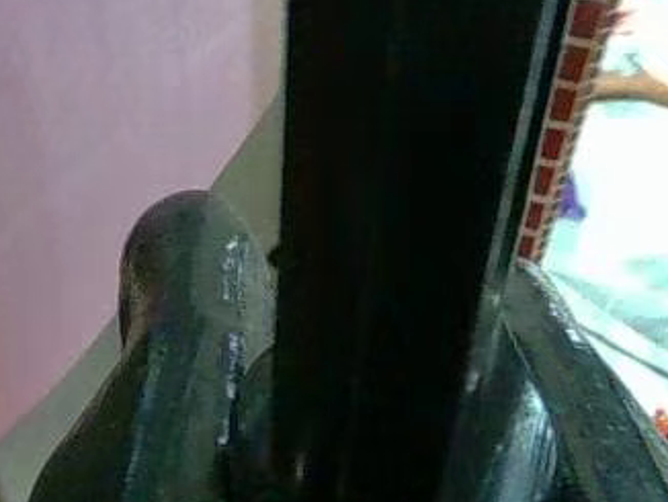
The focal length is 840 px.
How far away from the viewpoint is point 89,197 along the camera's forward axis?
0.518 meters

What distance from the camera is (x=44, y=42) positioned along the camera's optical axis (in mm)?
437

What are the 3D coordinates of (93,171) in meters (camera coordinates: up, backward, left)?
(0.050, -0.517, 0.152)

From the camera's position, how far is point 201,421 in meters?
0.061

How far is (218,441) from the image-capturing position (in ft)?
0.200

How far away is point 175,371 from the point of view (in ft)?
0.211

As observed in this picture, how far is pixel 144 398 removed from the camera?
0.204ft

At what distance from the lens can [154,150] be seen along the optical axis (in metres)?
0.598

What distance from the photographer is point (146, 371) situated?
0.065 m

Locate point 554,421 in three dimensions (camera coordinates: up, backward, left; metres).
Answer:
(-0.013, -0.065, -0.017)

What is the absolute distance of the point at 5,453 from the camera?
19.17 inches

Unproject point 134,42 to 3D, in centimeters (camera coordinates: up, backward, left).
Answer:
(13.6, -53.5, 13.0)
